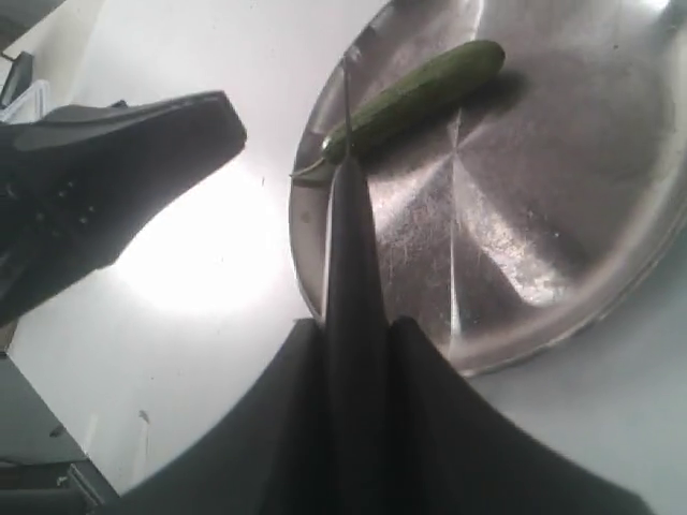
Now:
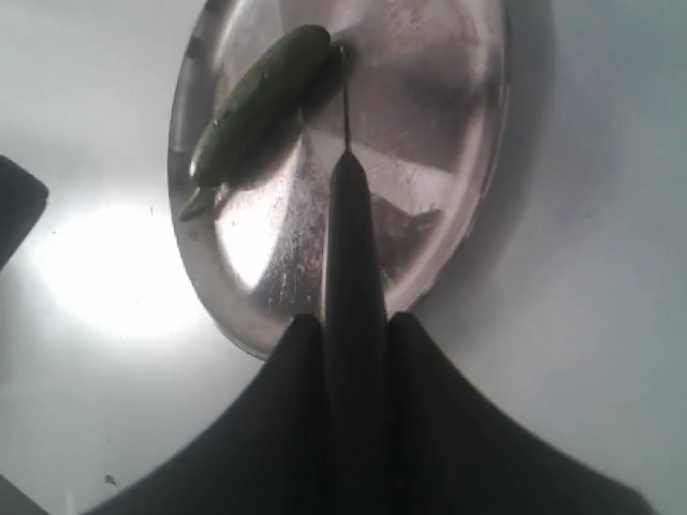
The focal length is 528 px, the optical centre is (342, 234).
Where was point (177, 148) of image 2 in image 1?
[315, 129]
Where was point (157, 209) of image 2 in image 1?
[268, 181]
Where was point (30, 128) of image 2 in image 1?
[154, 67]
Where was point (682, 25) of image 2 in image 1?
out of view
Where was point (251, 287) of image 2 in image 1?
hidden
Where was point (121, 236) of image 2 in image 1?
[222, 194]
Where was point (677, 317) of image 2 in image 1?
out of view
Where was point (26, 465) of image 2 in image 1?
[54, 374]
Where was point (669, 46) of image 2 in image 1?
out of view
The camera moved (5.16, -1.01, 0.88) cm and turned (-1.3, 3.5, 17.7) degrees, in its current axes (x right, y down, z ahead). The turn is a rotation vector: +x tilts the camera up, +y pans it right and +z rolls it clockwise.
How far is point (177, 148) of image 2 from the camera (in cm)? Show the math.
Match in image 1: (315, 129)
Lens distortion: small
With the camera's turn undone = (315, 129) rotated by (1.3, -3.5, -17.7) degrees = (250, 134)
Parallax in x = 250 - 177 = 73 px
Pixels from centre = 250 - 342 = -92 px
Depth = (focal length · move right - pixels from centre · move ahead) / parallax = (528 · 5.16 - (-92) · 0.88) / 73 = (2724.48 - (-80.96)) / 73 = 2805.44 / 73 = 38.4 cm
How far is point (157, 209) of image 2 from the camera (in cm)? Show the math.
Match in image 1: (268, 181)
Lens distortion: small
With the camera's turn undone = (268, 181) rotated by (1.3, -3.5, -17.7) degrees = (220, 199)
Parallax in x = 220 - 157 = 63 px
Pixels from centre = 220 - 342 = -122 px
Depth = (focal length · move right - pixels from centre · move ahead) / parallax = (528 · 5.16 - (-122) · 0.88) / 63 = (2724.48 - (-107.36)) / 63 = 2831.84 / 63 = 44.9 cm
